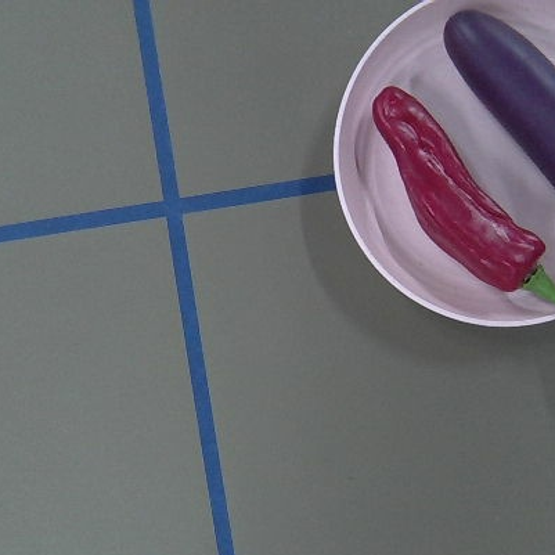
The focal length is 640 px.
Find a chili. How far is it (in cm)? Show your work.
Position in the image: (453, 193)
Edge pixels: (444, 252), (494, 202)
Span in the image = √((494 − 444)² + (252 − 202)²) = 71 px
True span ≈ 3.8 cm
Distance from the camera = focal length × true span / span in the image = 640 × 3.8 / 71 = 34.3 cm
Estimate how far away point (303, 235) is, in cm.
40.1
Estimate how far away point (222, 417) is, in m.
0.40
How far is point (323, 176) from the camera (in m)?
0.40
